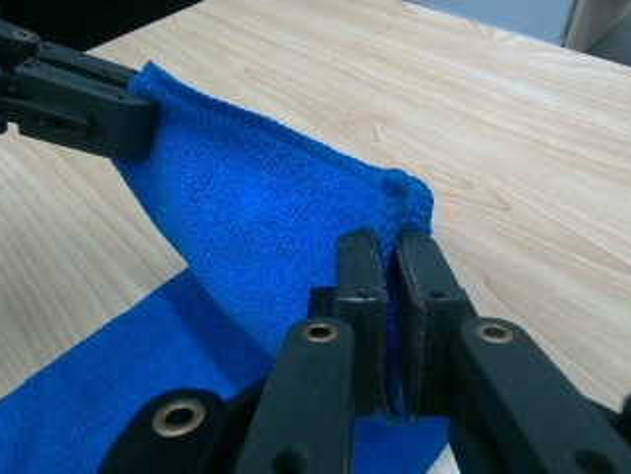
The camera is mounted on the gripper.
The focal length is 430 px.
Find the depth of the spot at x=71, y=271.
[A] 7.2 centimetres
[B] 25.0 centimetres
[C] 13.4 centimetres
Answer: B
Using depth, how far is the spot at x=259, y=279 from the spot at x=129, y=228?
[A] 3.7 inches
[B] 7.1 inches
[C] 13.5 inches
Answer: B
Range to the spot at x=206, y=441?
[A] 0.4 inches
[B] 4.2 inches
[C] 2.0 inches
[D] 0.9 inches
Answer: C
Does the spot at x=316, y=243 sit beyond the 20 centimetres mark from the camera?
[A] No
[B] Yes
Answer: A
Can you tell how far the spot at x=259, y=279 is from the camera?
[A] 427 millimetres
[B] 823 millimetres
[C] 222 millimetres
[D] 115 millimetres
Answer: D
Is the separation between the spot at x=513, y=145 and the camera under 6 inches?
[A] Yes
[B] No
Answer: B
